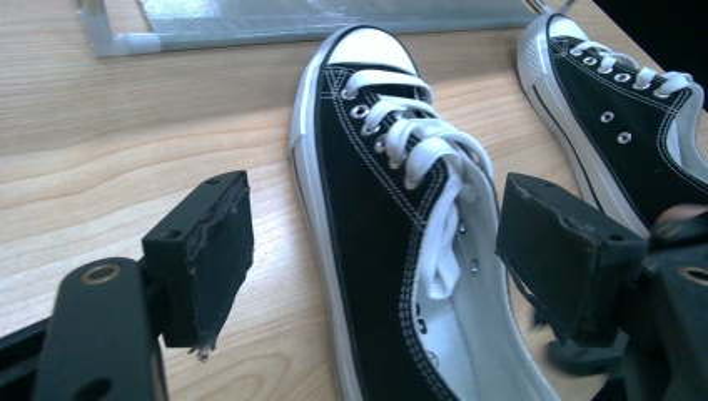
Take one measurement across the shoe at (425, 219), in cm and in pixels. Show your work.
Physical span ≈ 8.3 cm
Edges: (317, 250), (495, 200)
Span in the image = √((495 - 317)² + (250 - 200)²) = 185 px
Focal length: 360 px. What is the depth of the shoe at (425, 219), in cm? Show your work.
Distance = focal length · physical span / span in the image = 360 · 8.3 / 185 = 16.2 cm
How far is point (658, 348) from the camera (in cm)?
6.4
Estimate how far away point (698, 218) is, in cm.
15.7
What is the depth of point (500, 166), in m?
0.280
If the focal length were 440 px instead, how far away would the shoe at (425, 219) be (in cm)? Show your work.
Distance = focal length · physical span / span in the image = 440 · 8.3 / 185 = 19.7 cm
